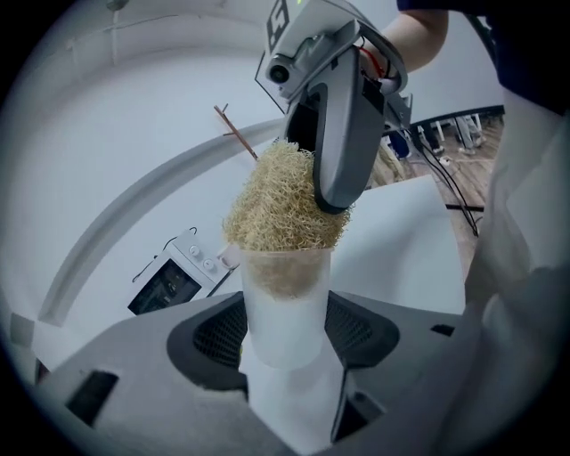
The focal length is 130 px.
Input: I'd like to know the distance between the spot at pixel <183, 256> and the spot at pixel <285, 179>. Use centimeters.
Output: 51.5 cm.
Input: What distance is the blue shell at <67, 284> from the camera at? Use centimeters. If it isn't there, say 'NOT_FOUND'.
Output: NOT_FOUND
